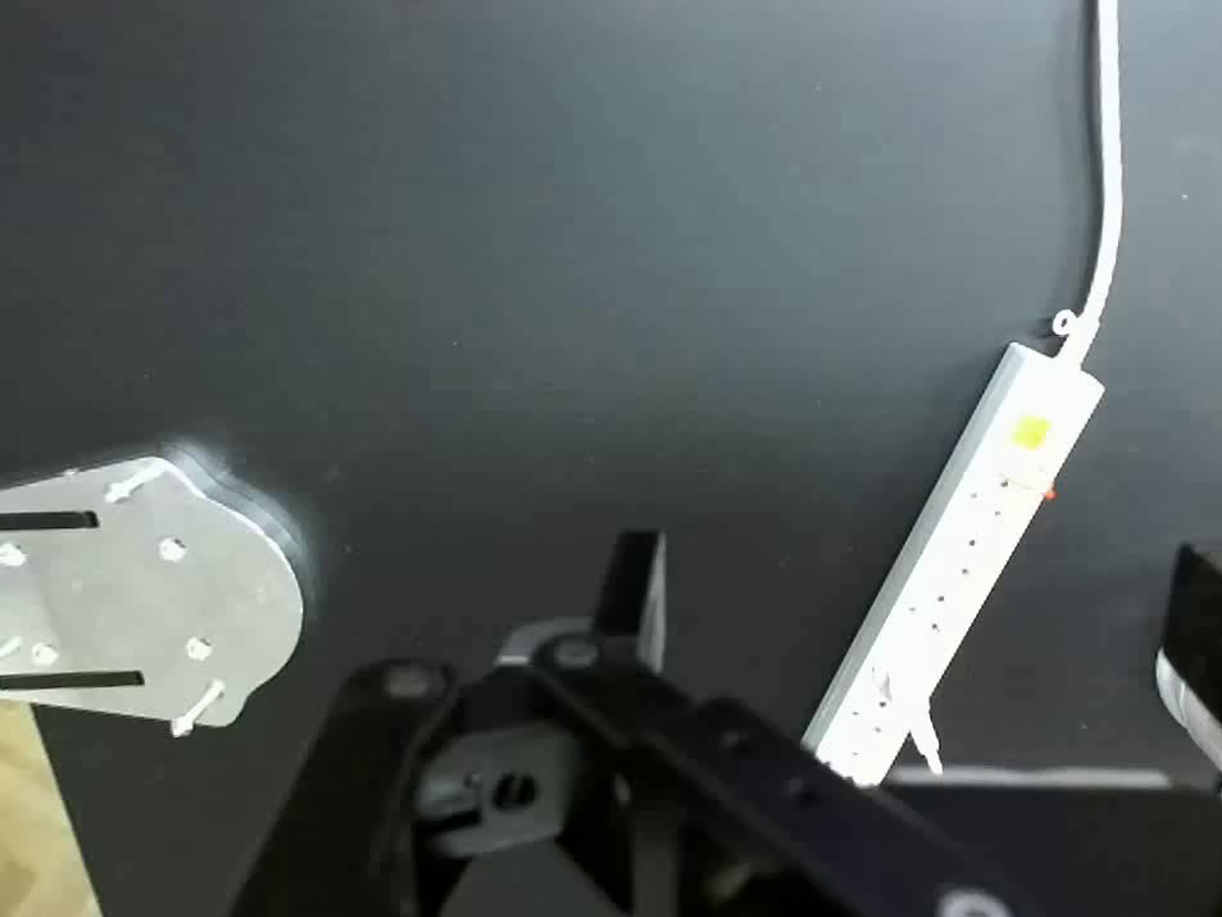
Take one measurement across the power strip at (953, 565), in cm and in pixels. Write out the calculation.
Physical span ≈ 5.9 cm
Edges: (906, 541), (993, 586)
Span in pixels = sqrt((993 - 906)^2 + (586 - 541)^2) = 98 px
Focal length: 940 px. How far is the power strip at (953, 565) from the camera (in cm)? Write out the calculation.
Distance from the camera = focal length * physical span / span in pixels = 940 * 5.9 / 98 = 56.6 cm
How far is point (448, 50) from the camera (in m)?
0.51
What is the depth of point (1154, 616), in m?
0.63
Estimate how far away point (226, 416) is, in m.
0.58
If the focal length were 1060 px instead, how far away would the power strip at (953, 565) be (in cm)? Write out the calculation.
Distance from the camera = focal length * physical span / span in pixels = 1060 * 5.9 / 98 = 63.8 cm
